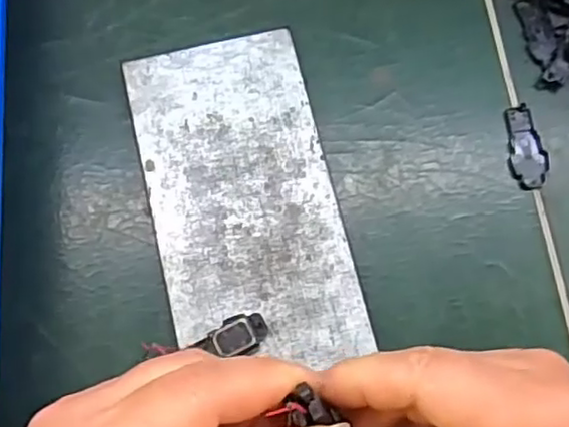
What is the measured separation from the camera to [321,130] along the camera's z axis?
0.302m

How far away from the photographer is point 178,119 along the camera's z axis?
296 millimetres

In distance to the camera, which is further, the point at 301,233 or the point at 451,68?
the point at 451,68

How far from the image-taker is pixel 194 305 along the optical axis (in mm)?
275

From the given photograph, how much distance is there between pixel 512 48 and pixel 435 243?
0.103 metres

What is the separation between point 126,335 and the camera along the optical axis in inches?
10.87

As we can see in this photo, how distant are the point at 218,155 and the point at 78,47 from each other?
0.088 m

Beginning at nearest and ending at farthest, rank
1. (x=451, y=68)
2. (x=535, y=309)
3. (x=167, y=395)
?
(x=167, y=395)
(x=535, y=309)
(x=451, y=68)

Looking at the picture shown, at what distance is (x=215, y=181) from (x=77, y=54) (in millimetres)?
93

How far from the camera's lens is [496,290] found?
0.285 m

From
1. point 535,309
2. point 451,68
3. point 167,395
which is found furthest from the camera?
point 451,68

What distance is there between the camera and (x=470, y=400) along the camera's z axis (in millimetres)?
189

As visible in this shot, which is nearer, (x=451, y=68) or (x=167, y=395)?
(x=167, y=395)

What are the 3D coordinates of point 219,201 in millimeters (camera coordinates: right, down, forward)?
(-28, -5, 287)

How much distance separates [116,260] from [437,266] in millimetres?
139

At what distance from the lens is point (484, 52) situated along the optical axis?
1.036ft

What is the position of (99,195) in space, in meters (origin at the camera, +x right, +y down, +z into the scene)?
(-0.082, -0.008, 0.291)

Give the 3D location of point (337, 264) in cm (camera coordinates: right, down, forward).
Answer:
(2.2, 2.1, 28.1)

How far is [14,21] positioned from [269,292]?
0.178 metres

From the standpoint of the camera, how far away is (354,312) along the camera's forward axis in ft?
0.907

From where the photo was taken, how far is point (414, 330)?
0.277 m

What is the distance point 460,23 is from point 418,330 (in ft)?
0.489

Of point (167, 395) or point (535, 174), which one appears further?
point (535, 174)
